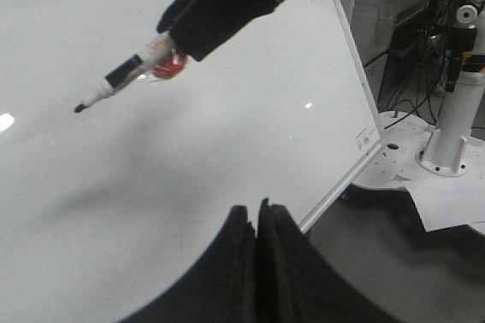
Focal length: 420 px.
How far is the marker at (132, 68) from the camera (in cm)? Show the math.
Real size: about 8.9 cm
Endpoints: (76, 112), (171, 39)
Size in pixels = sqrt((171 - 76)^2 + (112 - 39)^2) = 120 px
Depth = focal length * real size / size in pixels = 420 * 8.9 / 120 = 31.1 cm
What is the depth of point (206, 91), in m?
0.50
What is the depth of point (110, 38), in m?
0.42
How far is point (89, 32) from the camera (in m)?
0.41
